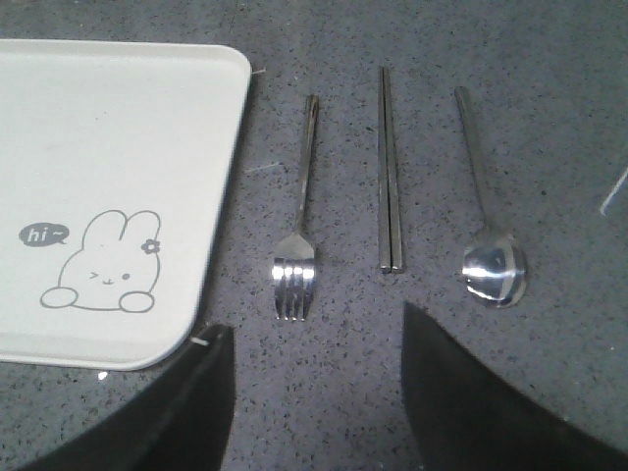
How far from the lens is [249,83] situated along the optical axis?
0.378 m

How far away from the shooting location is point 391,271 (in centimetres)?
28.9

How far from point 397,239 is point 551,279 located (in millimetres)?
91

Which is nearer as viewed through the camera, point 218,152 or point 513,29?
point 218,152

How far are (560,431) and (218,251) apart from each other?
0.827ft

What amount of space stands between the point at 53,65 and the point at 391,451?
0.389m

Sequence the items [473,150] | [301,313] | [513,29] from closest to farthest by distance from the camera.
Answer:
1. [301,313]
2. [473,150]
3. [513,29]

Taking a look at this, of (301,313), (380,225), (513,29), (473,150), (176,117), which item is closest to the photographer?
(301,313)

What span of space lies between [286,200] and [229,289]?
7.3 centimetres

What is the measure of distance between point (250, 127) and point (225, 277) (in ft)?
0.414

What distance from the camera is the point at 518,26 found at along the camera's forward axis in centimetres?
41.8

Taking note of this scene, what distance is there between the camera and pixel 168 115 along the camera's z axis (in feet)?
1.208

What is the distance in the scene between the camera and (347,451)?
0.777ft

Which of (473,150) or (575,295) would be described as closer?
(575,295)

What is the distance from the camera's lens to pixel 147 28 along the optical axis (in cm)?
43.4

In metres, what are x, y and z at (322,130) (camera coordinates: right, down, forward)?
(0.008, -0.069, 0.358)

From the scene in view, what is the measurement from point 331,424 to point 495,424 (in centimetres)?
18.8

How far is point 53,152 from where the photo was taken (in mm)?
351

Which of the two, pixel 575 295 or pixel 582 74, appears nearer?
pixel 575 295

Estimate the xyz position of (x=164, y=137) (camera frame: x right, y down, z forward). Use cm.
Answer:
(-10.7, -6.3, 35.5)

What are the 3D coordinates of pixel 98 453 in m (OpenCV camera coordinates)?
(-0.028, 0.031, 0.065)

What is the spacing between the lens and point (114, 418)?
76 millimetres

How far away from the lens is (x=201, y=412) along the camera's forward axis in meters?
0.087
